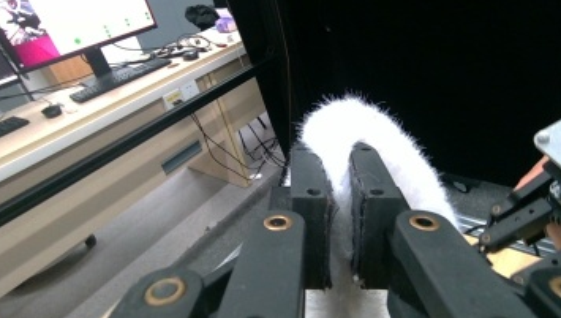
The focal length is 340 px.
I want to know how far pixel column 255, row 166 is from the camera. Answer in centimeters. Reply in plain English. The range from the camera to pixel column 255, row 166 is 206.3 centimeters.
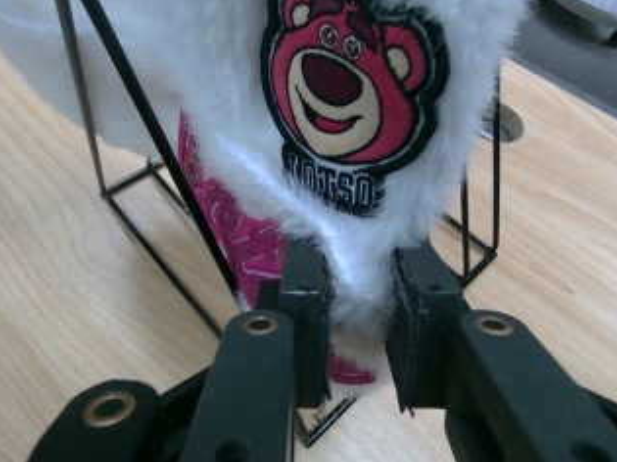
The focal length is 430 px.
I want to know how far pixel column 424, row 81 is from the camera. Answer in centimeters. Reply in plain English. The range from the camera to pixel column 424, row 81 is 8.3 centimeters.
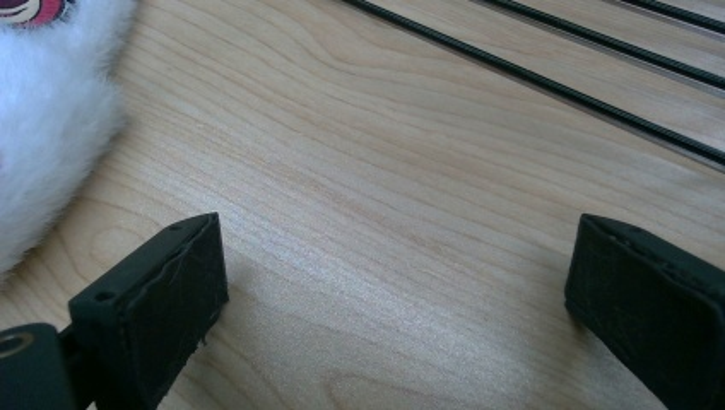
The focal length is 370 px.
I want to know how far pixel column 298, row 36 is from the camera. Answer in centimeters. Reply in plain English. The range from the camera to pixel column 298, row 36 is 14.4 centimeters.
